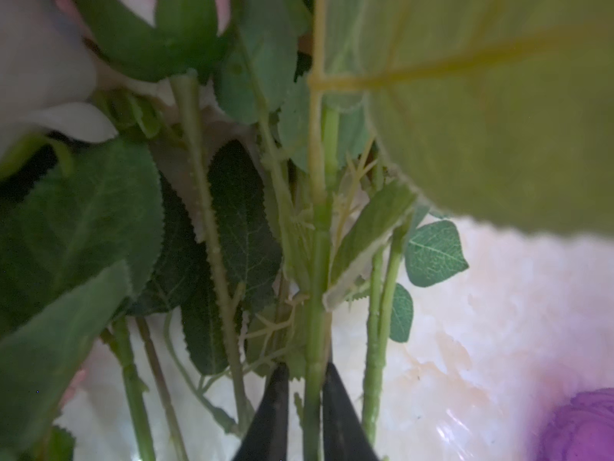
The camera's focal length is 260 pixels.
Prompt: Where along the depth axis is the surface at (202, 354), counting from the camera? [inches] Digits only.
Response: 4.0

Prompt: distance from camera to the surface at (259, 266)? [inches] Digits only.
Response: 4.2

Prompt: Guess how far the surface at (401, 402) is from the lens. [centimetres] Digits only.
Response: 14.1

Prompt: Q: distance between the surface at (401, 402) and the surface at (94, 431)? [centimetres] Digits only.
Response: 14.6

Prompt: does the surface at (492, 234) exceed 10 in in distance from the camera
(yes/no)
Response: No

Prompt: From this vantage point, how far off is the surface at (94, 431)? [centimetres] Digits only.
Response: 11.0

